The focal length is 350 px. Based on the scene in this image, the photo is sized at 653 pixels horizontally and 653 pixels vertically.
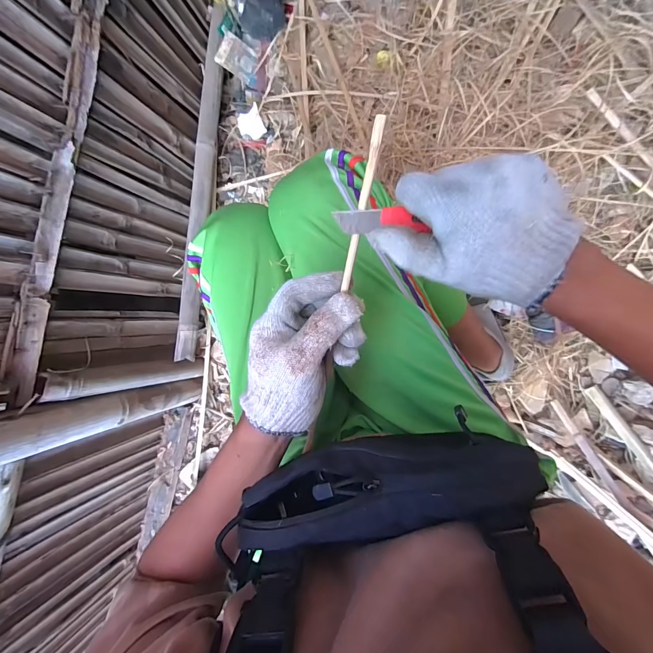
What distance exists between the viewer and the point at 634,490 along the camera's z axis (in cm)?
68.2

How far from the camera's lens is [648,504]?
0.673 m

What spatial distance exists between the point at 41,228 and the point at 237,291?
1.115 feet

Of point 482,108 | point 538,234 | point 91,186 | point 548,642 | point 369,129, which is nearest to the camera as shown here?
point 548,642

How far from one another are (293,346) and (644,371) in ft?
0.855

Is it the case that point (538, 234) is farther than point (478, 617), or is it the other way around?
point (538, 234)

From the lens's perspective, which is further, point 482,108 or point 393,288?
point 482,108

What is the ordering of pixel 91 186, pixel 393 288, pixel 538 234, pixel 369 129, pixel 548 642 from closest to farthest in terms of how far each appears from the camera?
1. pixel 548 642
2. pixel 538 234
3. pixel 393 288
4. pixel 91 186
5. pixel 369 129

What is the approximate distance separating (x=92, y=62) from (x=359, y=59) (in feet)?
1.743

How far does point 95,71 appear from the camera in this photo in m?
0.563

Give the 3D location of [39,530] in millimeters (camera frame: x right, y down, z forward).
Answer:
(-531, 378, 645)

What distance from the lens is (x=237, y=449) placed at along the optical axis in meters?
0.319

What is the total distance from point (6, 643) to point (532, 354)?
114.0 cm

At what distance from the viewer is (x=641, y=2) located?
0.674 meters

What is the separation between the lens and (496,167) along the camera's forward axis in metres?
0.240

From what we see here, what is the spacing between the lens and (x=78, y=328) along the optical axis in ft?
2.042

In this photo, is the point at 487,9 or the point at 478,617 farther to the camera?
the point at 487,9

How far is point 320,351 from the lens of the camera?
0.946 feet

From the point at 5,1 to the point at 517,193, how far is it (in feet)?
2.273

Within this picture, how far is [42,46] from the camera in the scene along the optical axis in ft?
1.679

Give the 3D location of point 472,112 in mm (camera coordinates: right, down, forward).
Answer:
(295, -434, 705)

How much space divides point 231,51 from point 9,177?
1.881 feet

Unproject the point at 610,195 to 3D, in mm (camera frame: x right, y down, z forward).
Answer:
(550, -254, 675)
